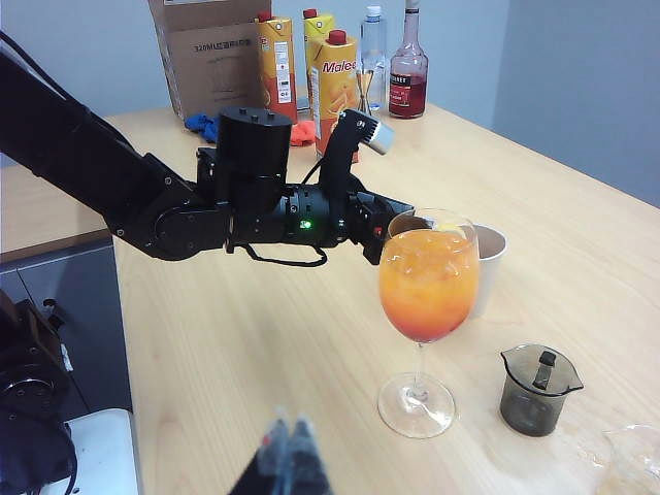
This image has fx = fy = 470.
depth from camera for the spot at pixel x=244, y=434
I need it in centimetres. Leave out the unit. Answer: 43.6
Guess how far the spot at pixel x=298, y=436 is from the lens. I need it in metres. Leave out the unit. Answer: 0.431
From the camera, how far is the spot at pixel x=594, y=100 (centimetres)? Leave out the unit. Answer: 200.7
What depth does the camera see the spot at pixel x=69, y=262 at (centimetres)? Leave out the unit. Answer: 101.3
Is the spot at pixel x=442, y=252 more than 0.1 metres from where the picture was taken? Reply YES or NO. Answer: YES
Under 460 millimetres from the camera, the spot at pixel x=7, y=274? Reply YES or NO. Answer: NO
